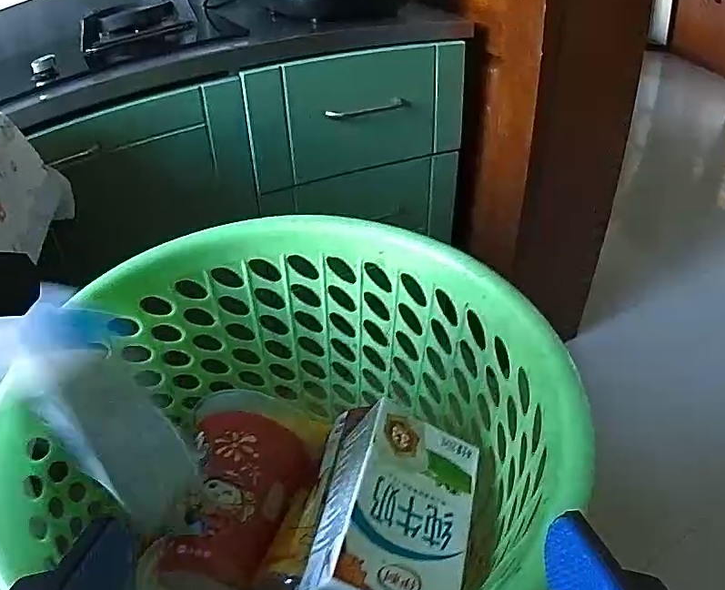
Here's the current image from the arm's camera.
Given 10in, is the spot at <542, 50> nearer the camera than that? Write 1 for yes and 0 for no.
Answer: 0
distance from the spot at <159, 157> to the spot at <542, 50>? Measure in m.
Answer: 0.615m.
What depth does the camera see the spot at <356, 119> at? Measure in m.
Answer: 0.886m.
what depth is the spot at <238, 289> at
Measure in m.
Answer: 0.339m.
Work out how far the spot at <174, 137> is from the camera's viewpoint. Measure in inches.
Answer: 30.2in.
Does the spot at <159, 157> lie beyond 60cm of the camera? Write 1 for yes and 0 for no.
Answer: 1
